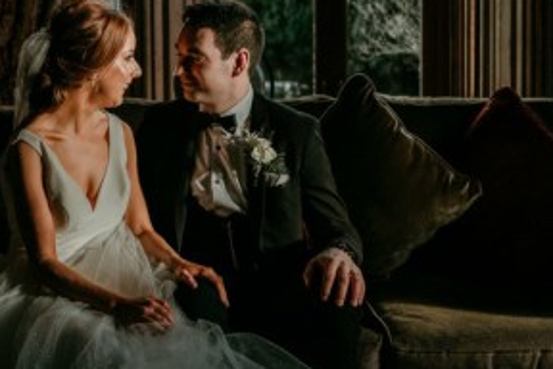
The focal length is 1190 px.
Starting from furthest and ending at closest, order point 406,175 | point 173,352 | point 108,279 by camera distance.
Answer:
point 406,175 > point 108,279 > point 173,352

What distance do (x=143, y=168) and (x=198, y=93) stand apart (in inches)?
9.3

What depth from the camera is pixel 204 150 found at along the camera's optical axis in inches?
118

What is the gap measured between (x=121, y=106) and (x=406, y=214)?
0.83 meters

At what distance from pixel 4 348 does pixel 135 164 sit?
668 mm

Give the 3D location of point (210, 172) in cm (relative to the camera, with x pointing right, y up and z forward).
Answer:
(-17, 3, 300)

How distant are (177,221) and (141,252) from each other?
0.70 feet

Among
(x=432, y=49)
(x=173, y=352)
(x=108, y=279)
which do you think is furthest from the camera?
(x=432, y=49)

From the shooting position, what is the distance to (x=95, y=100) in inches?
107

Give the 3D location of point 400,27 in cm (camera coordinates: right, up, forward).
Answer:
(58, 74, 564)

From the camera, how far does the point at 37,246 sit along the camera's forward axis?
8.24ft

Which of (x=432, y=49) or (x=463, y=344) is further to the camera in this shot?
(x=432, y=49)

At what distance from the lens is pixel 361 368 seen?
106 inches

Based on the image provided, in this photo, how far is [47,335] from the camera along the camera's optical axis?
2.30 m

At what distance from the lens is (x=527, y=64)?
5.52 m

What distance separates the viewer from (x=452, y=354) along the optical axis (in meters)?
2.69

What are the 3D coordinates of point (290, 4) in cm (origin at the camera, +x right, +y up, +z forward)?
(7, 85, 562)

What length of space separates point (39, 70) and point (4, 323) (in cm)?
69

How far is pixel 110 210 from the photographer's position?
8.97 ft

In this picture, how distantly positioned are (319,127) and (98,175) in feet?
2.30

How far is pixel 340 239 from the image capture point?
291 centimetres

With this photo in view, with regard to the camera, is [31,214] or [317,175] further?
[317,175]

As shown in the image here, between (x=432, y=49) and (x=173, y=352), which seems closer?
(x=173, y=352)
